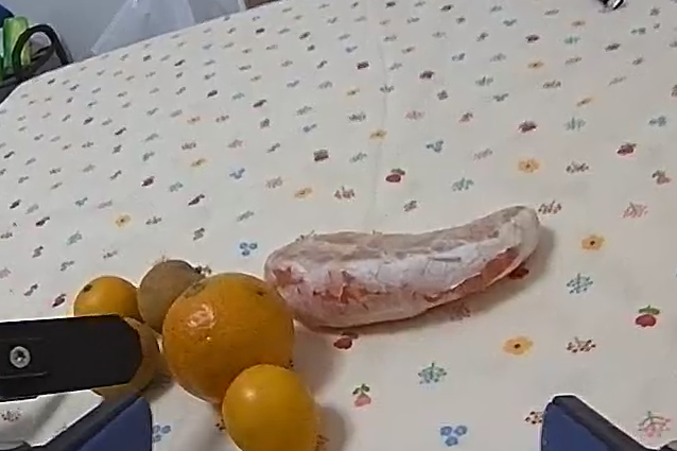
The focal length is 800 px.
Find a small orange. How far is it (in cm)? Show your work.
Location: (229, 321)
Opposite edges: (168, 364), (283, 301)
Apparent size = √((283 − 168)² + (364 − 301)²) = 131 px
Real size ≈ 3.8 cm
Depth = focal length × real size ÷ apparent size = 800 × 3.8 ÷ 131 = 23.2 cm
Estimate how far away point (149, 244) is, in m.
0.319
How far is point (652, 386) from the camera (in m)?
0.186
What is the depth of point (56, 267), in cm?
32.5
